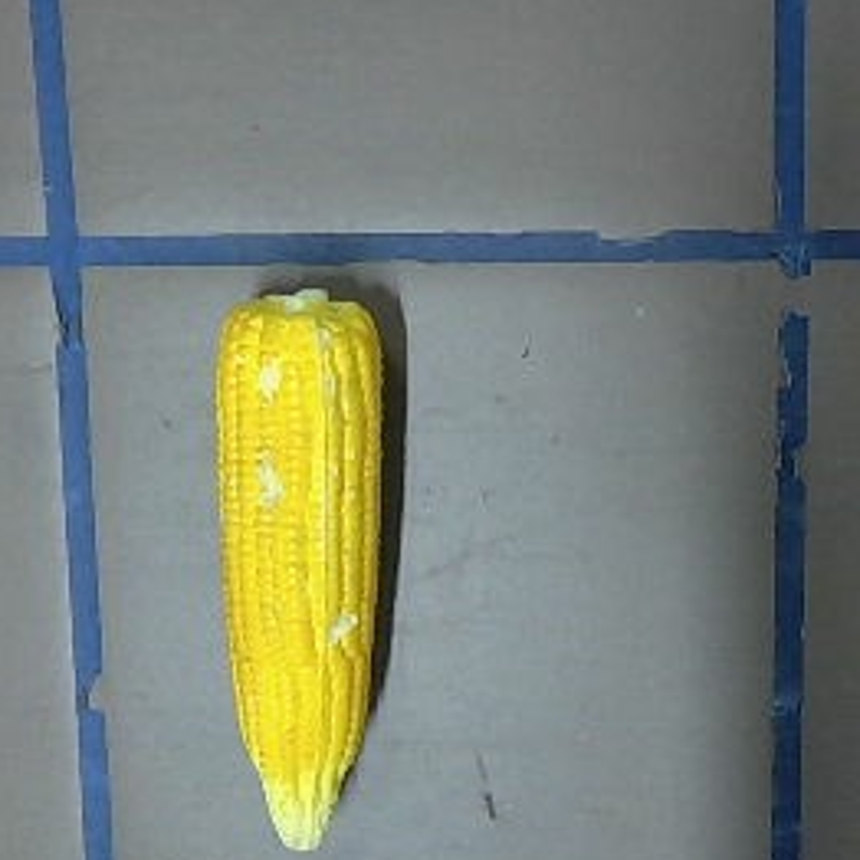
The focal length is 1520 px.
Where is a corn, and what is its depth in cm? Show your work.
Pixel: (297, 395)
Edges: (298, 293), (298, 848)
Size in the image = 848 - 293 = 555 px
True size ≈ 18.7 cm
Depth = focal length · true size / size in the image = 1520 · 18.7 / 555 = 51.2 cm
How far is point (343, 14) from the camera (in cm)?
49.3
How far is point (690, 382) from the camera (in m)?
0.508
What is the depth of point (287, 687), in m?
0.488
